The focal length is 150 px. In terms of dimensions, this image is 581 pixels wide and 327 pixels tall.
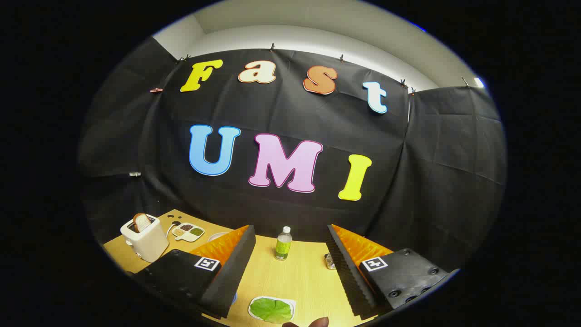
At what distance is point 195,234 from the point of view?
0.556m

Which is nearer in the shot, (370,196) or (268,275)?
(268,275)

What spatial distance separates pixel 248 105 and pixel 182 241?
868 millimetres

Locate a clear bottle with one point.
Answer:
(283, 243)

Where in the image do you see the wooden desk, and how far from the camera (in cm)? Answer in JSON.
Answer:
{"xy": [304, 277], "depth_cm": 44.4}

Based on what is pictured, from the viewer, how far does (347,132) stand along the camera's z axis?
0.762 m

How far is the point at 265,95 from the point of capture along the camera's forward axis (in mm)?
710

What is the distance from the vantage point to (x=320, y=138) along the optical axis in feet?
2.474

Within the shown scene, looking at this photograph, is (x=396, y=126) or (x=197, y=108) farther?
(x=396, y=126)

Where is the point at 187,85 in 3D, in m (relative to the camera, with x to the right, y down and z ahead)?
(-0.739, -0.667, 0.651)

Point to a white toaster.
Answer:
(145, 238)

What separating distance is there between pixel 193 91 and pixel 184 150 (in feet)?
1.482

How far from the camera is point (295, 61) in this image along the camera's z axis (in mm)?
702

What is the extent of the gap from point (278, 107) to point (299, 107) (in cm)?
11.1

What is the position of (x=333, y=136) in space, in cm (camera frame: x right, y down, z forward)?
(20.8, -19.9, 75.9)

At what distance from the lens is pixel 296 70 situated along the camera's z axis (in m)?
0.709

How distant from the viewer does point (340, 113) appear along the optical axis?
75.1cm

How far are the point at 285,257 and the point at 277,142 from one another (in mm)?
633

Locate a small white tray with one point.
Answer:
(290, 301)

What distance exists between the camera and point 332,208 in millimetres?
802

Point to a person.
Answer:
[317, 323]

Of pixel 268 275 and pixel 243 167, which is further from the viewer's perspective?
pixel 243 167

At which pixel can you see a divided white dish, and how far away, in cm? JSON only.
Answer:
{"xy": [187, 231], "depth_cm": 54.9}
